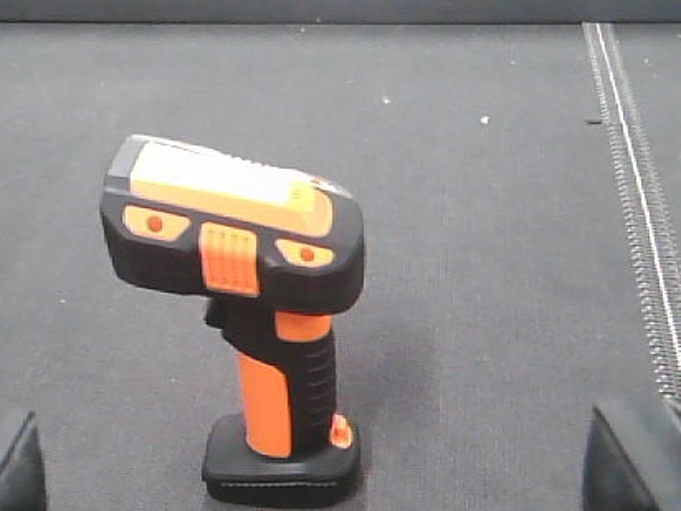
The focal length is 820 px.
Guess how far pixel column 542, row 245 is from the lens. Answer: 565 mm or so.
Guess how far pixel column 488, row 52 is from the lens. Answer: 816 mm or so.
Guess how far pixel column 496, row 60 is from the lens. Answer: 798 mm or so.
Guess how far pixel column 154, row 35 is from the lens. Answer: 905 mm or so.
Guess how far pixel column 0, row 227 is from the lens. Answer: 617 mm or so.
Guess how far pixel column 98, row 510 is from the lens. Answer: 411 mm or so.
